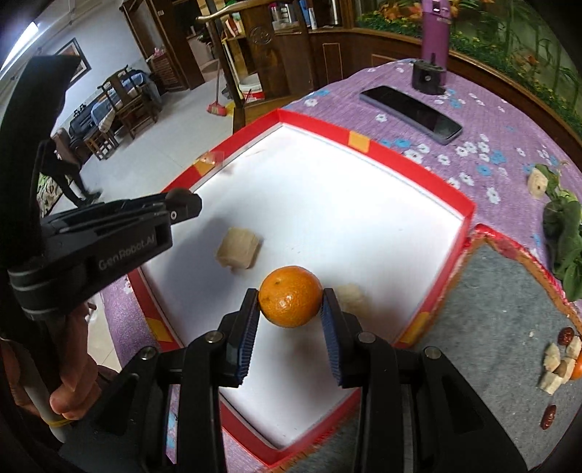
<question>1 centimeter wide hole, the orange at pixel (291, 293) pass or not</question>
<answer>no</answer>
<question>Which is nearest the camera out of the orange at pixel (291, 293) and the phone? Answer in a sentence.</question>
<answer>The orange sits closer.</answer>
